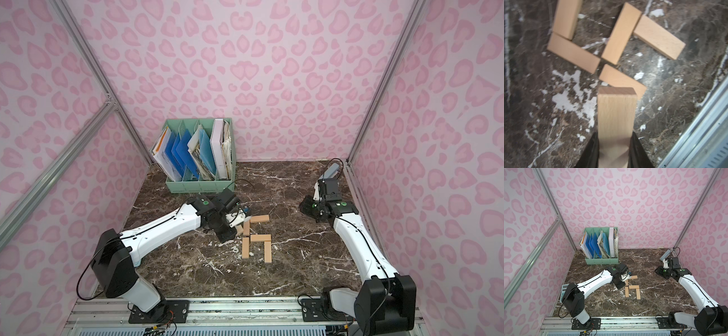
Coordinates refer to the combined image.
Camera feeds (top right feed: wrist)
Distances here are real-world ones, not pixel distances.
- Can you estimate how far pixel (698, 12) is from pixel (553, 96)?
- approx. 31.0 cm
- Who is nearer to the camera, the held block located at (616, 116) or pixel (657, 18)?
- the held block located at (616, 116)
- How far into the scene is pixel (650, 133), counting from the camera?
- approx. 21.9 cm
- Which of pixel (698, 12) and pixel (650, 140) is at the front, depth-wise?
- pixel (698, 12)
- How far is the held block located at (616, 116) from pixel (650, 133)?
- approx. 18.7 cm
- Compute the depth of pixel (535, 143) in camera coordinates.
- approx. 21.7 cm
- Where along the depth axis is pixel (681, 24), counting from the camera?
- approx. 17.1 cm
